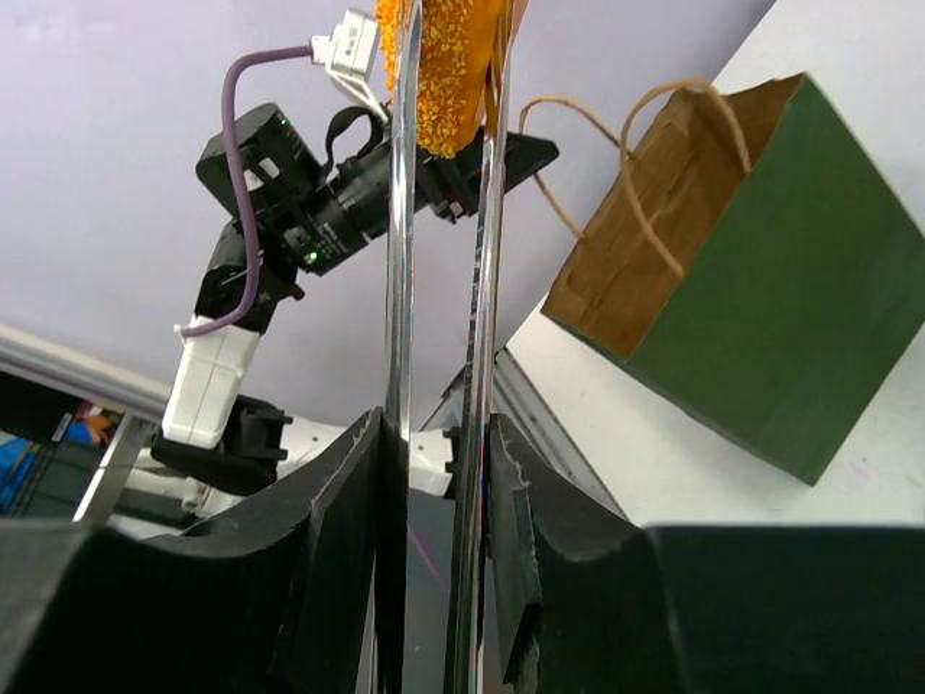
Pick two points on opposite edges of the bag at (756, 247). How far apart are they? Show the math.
Actual size ≈ 20.5 cm
Opposite edges: (660, 393), (840, 122)
Apparent size = √((840 − 660)² + (393 − 122)²) = 325 px
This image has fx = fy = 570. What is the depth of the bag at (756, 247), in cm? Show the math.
Distance = focal length × actual size ÷ apparent size = 570 × 20.5 ÷ 325 = 36.0 cm
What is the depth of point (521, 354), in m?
0.909
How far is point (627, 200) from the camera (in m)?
0.431
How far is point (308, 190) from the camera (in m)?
0.404
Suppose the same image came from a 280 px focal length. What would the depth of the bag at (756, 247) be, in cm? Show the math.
Distance = focal length × actual size ÷ apparent size = 280 × 20.5 ÷ 325 = 17.7 cm
